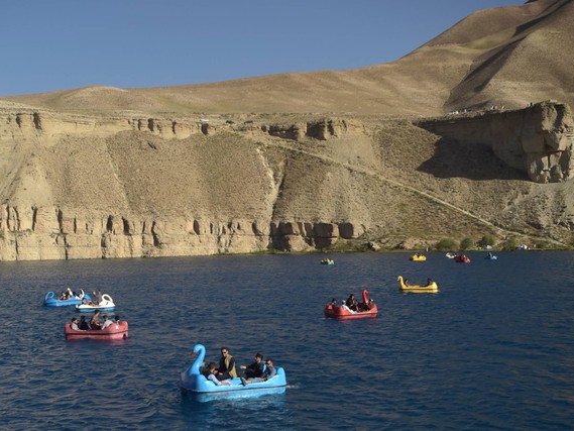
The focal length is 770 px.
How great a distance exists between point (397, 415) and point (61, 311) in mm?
30482

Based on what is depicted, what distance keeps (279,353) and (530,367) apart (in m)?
9.92

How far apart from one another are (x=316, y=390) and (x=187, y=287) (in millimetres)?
34652

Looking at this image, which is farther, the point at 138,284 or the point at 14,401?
the point at 138,284

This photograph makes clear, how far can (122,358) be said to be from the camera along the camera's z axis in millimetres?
32039

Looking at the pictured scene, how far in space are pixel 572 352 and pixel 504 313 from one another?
11017 mm

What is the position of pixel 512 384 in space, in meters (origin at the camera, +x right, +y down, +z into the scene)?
(7.75, 5.78, 26.55)

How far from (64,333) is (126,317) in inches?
222

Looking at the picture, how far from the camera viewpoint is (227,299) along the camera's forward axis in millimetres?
51437

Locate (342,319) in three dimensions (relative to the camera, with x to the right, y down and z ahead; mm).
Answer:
(3017, 5655, 41935)

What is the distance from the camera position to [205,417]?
932 inches

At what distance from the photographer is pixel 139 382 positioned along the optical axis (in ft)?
90.9

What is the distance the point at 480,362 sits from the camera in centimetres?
2986

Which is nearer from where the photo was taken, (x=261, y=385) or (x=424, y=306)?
(x=261, y=385)

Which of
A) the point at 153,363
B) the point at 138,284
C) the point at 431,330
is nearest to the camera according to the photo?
the point at 153,363

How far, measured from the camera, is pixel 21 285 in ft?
206

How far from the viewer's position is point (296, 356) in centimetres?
3157

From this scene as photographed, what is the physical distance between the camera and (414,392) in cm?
2580

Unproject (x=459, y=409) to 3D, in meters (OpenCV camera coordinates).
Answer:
(5.31, 5.96, 23.79)

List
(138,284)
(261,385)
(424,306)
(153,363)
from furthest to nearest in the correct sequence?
(138,284)
(424,306)
(153,363)
(261,385)

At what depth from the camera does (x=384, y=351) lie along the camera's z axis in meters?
32.5

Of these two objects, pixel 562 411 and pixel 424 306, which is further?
pixel 424 306

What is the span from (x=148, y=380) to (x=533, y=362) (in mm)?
14530
